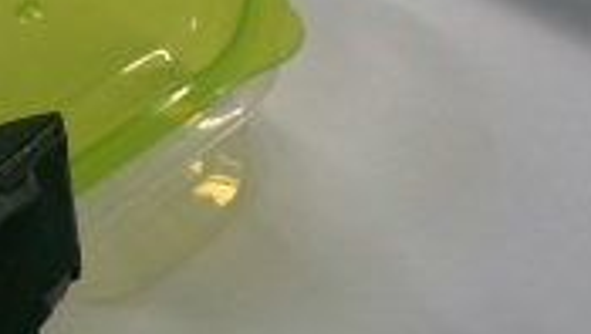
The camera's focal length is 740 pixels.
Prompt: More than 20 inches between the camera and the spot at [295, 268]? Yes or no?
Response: no

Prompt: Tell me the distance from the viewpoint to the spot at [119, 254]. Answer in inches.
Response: 7.5 inches

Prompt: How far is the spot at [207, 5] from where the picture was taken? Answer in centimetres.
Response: 15.3 centimetres

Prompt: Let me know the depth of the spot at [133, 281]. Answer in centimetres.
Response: 18.5 centimetres

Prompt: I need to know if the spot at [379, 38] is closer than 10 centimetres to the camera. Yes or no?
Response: no

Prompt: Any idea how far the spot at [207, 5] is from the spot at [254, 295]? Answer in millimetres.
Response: 69 millimetres

